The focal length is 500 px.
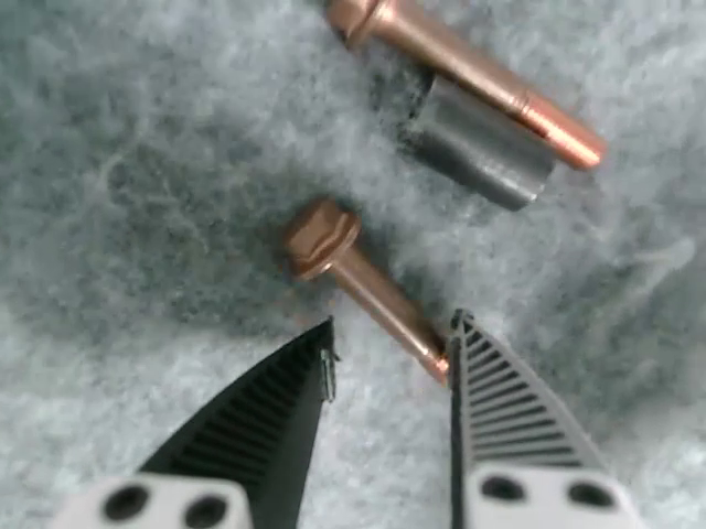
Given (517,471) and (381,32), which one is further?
(381,32)

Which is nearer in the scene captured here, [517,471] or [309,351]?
[517,471]

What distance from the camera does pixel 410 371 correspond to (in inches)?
5.16

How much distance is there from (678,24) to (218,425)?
145 millimetres

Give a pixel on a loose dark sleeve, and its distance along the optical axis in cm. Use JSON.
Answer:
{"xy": [480, 143], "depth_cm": 10.8}

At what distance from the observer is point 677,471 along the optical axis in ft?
0.502

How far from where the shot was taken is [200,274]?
117 millimetres

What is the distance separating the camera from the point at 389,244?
12.3cm

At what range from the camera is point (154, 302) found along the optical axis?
0.116 m

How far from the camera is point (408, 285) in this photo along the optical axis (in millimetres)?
126

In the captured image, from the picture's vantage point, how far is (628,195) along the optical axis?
0.132 m

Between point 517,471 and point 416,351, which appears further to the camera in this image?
point 416,351

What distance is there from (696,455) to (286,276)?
13.9 cm

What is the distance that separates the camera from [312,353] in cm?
11.7

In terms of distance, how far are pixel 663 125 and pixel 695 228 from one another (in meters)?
0.031

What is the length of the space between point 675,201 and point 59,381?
16.2 cm

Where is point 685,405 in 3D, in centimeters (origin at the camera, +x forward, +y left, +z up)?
(14.8, -9.9, -4.2)

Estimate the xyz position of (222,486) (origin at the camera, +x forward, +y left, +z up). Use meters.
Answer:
(0.075, 0.020, -0.033)
